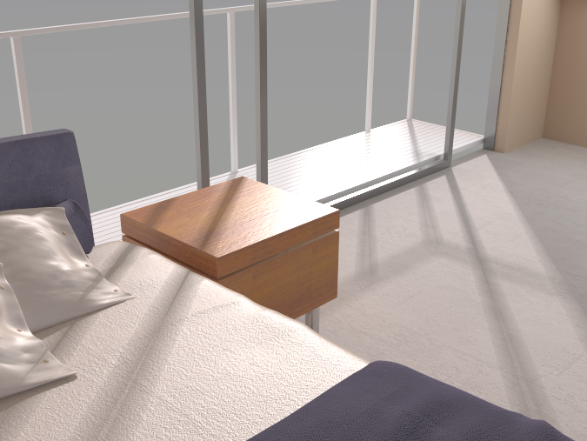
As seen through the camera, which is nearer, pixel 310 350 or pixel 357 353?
pixel 310 350

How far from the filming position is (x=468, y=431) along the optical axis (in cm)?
167

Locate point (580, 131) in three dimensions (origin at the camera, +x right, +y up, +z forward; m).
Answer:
(2.15, 0.66, 5.74)

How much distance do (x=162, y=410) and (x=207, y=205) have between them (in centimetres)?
133

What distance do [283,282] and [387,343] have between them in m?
0.58

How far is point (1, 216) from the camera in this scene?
2305mm

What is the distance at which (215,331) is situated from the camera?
2.13 meters

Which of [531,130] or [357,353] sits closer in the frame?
[357,353]

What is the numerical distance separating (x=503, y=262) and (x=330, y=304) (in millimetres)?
1003

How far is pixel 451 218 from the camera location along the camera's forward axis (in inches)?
174

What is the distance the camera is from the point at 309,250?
292 centimetres

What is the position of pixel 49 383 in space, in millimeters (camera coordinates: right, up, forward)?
(-598, -399, 1900)

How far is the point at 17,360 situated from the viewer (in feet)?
6.29

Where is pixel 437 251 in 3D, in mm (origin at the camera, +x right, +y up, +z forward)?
(751, -163, 3989)

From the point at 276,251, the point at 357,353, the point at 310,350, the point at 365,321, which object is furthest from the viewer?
the point at 365,321

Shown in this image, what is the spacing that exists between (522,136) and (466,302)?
2.61 meters

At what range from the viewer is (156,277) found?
2429mm

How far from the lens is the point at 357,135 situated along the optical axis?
5700 mm

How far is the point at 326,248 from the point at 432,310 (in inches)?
27.7

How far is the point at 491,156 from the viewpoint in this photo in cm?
552

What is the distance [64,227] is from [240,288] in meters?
0.63

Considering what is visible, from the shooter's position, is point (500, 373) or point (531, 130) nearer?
point (500, 373)

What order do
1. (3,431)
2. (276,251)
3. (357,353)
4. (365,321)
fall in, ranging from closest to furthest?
(3,431), (276,251), (357,353), (365,321)
